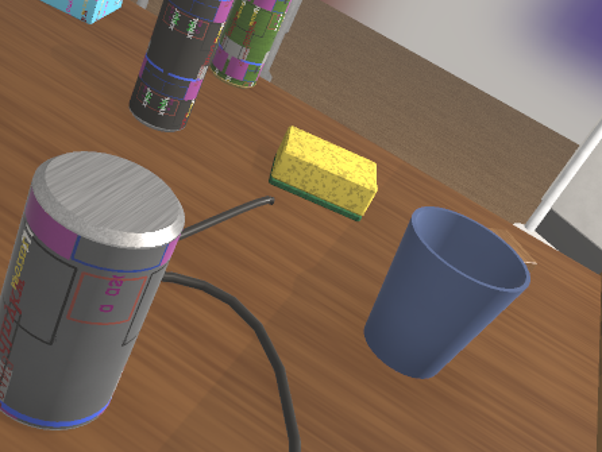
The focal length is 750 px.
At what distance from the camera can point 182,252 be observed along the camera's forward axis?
515mm

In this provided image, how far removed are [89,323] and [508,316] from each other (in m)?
0.424

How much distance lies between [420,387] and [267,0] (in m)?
0.425

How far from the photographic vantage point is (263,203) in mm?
612

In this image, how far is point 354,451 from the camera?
1.407 ft

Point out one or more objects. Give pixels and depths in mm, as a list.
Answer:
- cup (440, 296): 467 mm

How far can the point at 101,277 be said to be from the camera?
0.299m

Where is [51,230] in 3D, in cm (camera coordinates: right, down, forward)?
(-9.8, 0.2, 29.1)

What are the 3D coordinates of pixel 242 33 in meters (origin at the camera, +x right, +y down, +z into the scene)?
(-0.060, -0.195, 0.765)

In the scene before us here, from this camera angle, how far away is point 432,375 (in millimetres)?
520

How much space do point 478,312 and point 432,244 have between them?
7.6cm

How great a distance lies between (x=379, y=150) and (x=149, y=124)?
286mm

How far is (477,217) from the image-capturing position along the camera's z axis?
0.787 metres

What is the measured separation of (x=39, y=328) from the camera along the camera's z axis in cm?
31.3

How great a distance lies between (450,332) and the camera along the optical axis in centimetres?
48.2
